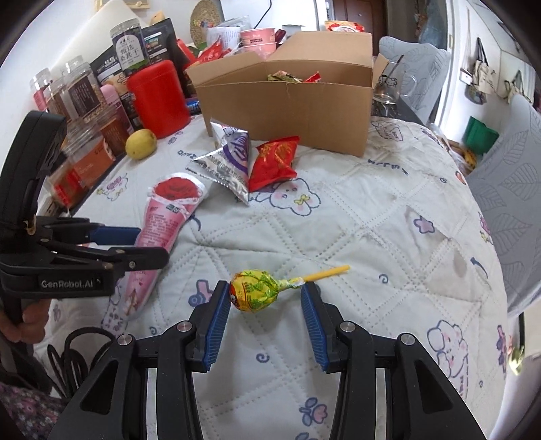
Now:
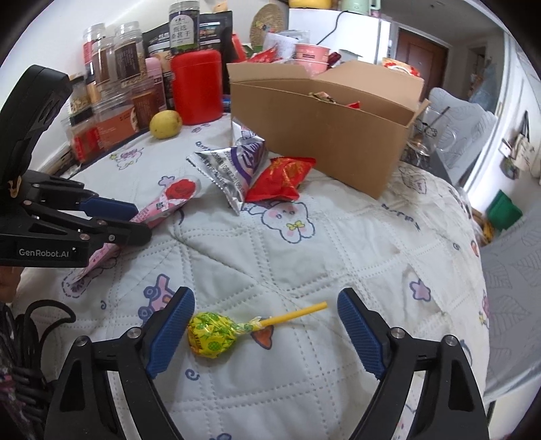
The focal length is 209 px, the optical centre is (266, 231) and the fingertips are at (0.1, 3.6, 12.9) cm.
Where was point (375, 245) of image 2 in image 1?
[374, 197]
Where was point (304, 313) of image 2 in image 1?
[339, 270]
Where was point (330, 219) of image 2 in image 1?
[329, 185]
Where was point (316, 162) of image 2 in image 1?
[300, 139]
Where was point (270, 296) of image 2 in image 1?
[307, 264]
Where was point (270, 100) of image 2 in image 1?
[238, 93]
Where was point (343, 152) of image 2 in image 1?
[321, 124]
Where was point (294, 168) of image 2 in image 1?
[283, 150]
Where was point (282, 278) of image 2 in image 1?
[309, 247]
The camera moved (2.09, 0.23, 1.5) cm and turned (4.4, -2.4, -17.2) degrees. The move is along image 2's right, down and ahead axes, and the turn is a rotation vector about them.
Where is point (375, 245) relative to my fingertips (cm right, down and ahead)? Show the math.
Match in image 1: (374, 197)
Lens distortion: too large to triangulate
Estimated depth ≈ 15.6 cm
Right of the camera ≈ 9.1 cm
Down from the camera ≈ 1.2 cm
From the fingertips = (right, down, depth) − fingertips = (9.1, 1.2, 15.6) − (0.1, 3.6, 12.9) = (9.0, -2.4, 2.7) cm
Between the fingers? no
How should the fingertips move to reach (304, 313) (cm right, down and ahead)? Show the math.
Match in image 1: (339, 270)
Lens distortion: small
With the camera's turn undone = (339, 270) rotated by (-4.4, 2.4, 17.2) degrees = (333, 309)
Parallax in x = 333 − 304 = 29 px
Pixels from centre = 333 − 266 = 67 px
Depth = (focal length × move right − pixels from centre × move ahead) ÷ parallax = (209 × 2.09 − 67 × 1.5) ÷ 29 = (436.81 − 100.5) ÷ 29 = 336.31 ÷ 29 = 11.6 cm
Right of the camera ≈ 2.3 cm
Down from the camera ≈ 4.9 cm
From the fingertips = (right, down, depth) − fingertips = (2.3, 4.9, 11.6) − (0.1, 3.6, 12.9) = (2.2, 1.3, -1.3) cm
Between the fingers? maybe
